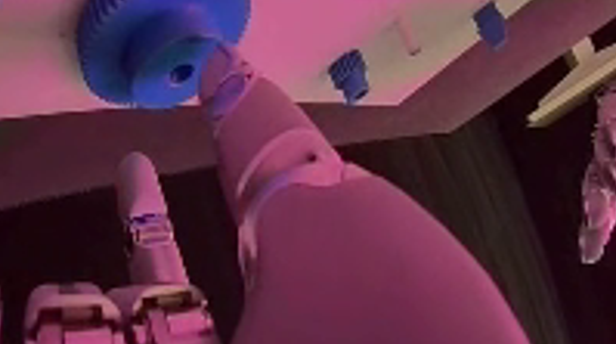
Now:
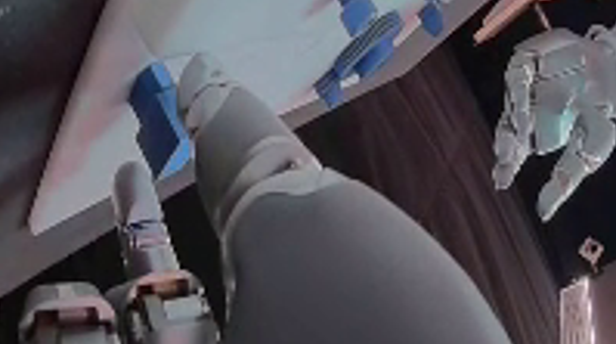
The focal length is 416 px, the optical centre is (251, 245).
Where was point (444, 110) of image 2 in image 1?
[487, 188]
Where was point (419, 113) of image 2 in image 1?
[461, 186]
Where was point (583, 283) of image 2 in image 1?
out of view
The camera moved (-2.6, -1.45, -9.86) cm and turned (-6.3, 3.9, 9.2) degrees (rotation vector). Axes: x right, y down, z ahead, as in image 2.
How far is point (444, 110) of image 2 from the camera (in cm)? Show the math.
Match in image 1: (487, 188)
Lens distortion: too large to triangulate
Estimated depth ≈ 173.7 cm
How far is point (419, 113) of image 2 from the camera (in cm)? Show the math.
Match in image 1: (461, 186)
Lens distortion: too large to triangulate
Estimated depth ≈ 151.4 cm
